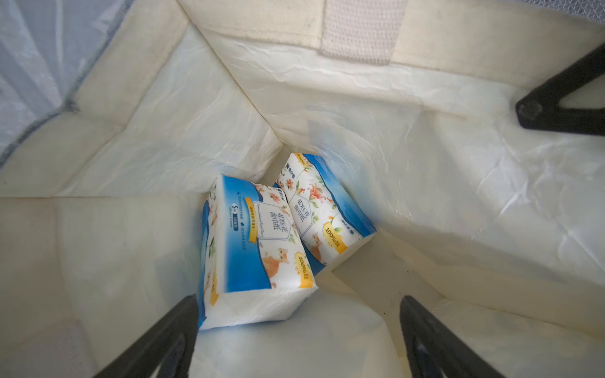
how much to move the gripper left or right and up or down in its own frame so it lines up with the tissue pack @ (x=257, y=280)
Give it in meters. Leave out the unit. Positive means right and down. -0.04, 0.06
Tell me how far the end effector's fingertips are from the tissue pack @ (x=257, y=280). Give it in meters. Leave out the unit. 0.09
